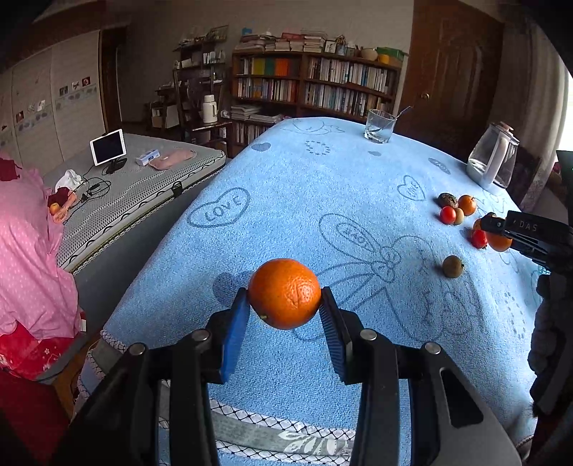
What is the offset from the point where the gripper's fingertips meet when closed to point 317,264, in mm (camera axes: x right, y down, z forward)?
(31, -9, 69)

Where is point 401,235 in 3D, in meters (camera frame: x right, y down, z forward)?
(0.144, -0.001, 0.243)

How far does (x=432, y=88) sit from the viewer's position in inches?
48.09

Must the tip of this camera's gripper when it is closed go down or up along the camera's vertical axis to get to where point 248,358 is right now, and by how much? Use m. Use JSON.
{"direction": "down", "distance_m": 0.049}

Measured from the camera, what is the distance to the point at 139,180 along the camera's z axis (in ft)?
2.977

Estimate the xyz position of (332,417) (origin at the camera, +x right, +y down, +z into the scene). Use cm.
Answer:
(3.2, 11.9, 10.5)

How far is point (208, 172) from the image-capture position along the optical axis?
1.124 meters

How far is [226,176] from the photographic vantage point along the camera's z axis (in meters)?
0.288

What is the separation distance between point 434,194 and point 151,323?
45.0 centimetres

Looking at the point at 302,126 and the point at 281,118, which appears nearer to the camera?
the point at 302,126

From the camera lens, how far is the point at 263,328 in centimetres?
15.2

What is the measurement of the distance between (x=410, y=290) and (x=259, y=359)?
0.504 ft

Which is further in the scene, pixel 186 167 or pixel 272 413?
pixel 186 167

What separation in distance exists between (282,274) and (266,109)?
2.348m

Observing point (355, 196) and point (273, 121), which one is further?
point (273, 121)

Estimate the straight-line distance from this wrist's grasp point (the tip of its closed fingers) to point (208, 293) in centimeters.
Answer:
7.1

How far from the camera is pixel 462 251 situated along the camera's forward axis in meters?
0.233

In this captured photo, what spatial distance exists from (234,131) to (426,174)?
223.0cm

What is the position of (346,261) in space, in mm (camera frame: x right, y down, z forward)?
(61, 25, 205)

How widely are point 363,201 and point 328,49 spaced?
6.084 feet

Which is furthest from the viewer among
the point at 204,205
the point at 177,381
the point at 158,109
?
the point at 158,109

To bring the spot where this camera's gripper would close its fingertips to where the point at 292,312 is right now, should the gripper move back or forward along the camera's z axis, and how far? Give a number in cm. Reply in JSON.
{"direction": "back", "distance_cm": 3.0}

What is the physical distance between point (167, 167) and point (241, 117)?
138.3cm

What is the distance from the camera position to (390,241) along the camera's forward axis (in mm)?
235

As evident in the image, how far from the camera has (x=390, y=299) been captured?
17.8 cm

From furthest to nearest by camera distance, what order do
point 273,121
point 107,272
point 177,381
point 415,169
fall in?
point 273,121 → point 107,272 → point 415,169 → point 177,381

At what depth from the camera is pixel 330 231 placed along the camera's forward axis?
0.233m
